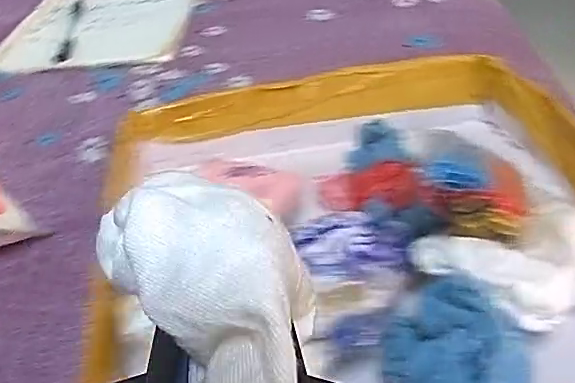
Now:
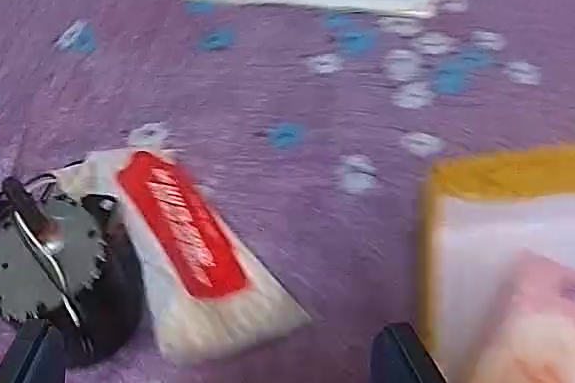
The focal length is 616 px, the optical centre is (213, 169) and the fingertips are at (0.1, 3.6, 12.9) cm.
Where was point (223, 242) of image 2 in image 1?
out of view
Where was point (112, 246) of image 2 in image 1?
out of view
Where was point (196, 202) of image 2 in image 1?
out of view
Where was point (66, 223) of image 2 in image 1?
out of view
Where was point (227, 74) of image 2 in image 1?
[12, 112]
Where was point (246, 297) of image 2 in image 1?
out of view
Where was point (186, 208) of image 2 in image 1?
out of view
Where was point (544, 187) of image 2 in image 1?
[224, 121]
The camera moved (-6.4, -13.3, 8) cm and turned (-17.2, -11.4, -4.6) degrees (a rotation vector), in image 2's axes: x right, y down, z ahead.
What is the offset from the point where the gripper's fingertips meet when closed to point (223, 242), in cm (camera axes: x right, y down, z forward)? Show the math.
Match in image 1: out of view, so can't triangulate
Depth by eye: about 26.5 cm
Right of the camera = (x - centre x) * depth / focal length = (223 - 213) * 26.5 / 616 = 0.4 cm
Down from the camera = (y - centre y) * depth / focal length = (242 - 169) * 26.5 / 616 = 3.1 cm
Offset = (right, down, depth) - fingertips = (0.4, 3.1, 26.5) - (0.1, 3.6, 12.9) = (0.3, -0.5, 13.6) cm
If I closed now, would that point be between the fingertips? no
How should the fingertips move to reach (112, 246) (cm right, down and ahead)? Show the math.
Match in image 1: out of view, so can't triangulate
Depth by eye: about 24.3 cm
Right of the camera = (x - centre x) * depth / focal length = (112 - 213) * 24.3 / 616 = -4.0 cm
Down from the camera = (y - centre y) * depth / focal length = (246 - 169) * 24.3 / 616 = 3.0 cm
Offset = (right, down, depth) - fingertips = (-4.0, 3.0, 24.3) - (0.1, 3.6, 12.9) = (-4.1, -0.6, 11.4) cm
If I closed now, would that point be between the fingertips? no
